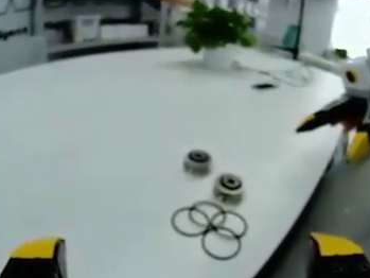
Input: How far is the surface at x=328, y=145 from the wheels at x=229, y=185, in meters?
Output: Just about 0.325 meters.
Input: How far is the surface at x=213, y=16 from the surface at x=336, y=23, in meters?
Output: Just about 4.695 meters.
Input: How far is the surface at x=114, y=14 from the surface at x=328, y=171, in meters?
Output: Just about 2.985 meters.
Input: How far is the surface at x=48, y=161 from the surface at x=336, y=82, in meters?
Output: Just about 1.612 meters.
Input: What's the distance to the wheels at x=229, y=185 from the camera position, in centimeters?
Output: The depth is 28.7 centimeters.
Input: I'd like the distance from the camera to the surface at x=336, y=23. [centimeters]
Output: Around 362.5 centimeters.
